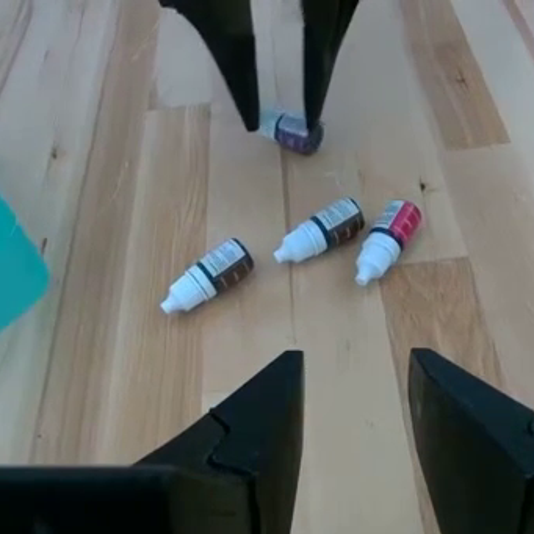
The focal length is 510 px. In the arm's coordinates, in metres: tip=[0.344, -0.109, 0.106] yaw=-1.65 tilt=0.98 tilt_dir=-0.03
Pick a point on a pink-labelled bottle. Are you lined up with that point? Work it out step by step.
Pink-labelled bottle: pixel (398, 221)
Spot straight below the gripper: (359, 500)
Offset right in the picture: about 0.025 m
Offset up in the picture: about 0.121 m
Picture right, in the arm's axes = (cos(yaw), sin(yaw)) = (cos(-1.65), sin(-1.65)) = (-0.079, -0.997)
Picture up, in the arm's axes = (-sin(yaw), cos(yaw)) = (0.997, -0.079)
Move = offset right * picture right + offset up * picture up = 0.025 * (-0.079, -0.997) + 0.121 * (0.997, -0.079) = (0.119, -0.034) m
New position = tip + move = (0.344, -0.109) + (0.119, -0.034) = (0.463, -0.143) m
Length of the move = sqrt(0.119^2 + (-0.034)^2) = 0.124 m
Lined up (within 0.02 m)? 0.124 >= 0.02, so no
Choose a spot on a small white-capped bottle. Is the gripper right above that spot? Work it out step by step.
Small white-capped bottle: pixel (335, 224)
Spot straight below the gripper: (359, 500)
Offset right in the picture: about -0.006 m
Offset up in the picture: about 0.123 m
Picture right, in the arm's axes = (cos(yaw), sin(yaw)) = (cos(-1.65), sin(-1.65)) = (-0.079, -0.997)
Picture up, in the arm's axes = (-sin(yaw), cos(yaw)) = (0.997, -0.079)
Move = offset right * picture right + offset up * picture up = -0.006 * (-0.079, -0.997) + 0.123 * (0.997, -0.079) = (0.123, -0.004) m
New position = tip + move = (0.344, -0.109) + (0.123, -0.004) = (0.467, -0.113) m
Length of the move = sqrt(0.123^2 + (-0.004)^2) = 0.123 m
Lined up (within 0.02 m)? 0.123 >= 0.02, so no
